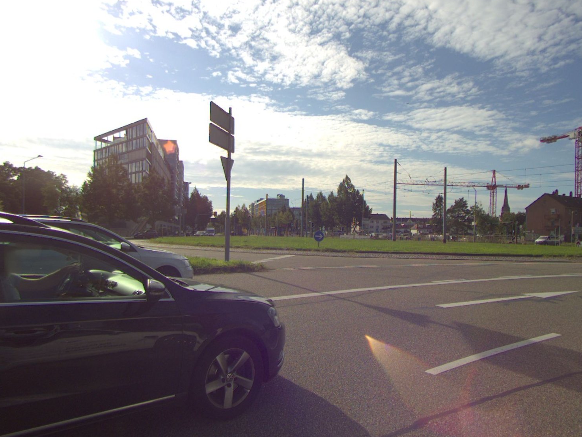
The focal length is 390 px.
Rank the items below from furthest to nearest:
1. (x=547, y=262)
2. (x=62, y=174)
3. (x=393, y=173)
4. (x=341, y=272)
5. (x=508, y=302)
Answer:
(x=62, y=174) → (x=393, y=173) → (x=547, y=262) → (x=341, y=272) → (x=508, y=302)

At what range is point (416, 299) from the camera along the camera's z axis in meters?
8.15

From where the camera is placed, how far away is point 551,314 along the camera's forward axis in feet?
23.3

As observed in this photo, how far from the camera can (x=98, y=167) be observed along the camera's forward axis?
62.2 meters

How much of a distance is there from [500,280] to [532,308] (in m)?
3.76

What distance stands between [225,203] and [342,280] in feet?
15.6

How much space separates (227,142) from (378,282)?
648cm

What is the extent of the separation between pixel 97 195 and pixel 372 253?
5083 cm

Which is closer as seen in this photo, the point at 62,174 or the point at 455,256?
the point at 455,256

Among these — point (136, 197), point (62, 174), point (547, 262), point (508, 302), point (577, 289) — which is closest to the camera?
point (508, 302)

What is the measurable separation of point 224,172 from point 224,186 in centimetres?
46

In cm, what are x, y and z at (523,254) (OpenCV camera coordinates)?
(1188, 179, 2072)

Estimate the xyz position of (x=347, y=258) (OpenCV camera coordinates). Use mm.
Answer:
(2367, 1643, 16637)

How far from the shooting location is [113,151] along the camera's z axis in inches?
2454

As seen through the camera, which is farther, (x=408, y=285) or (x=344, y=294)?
(x=408, y=285)

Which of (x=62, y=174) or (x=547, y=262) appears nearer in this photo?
(x=547, y=262)

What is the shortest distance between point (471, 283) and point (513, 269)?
186 inches

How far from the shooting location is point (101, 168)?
60616 mm

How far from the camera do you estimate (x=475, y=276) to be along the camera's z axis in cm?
1193

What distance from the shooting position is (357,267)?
13.5m

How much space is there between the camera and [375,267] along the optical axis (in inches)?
538

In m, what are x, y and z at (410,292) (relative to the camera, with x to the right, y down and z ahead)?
(2.67, 1.60, 8.88)

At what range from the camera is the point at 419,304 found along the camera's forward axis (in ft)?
25.2
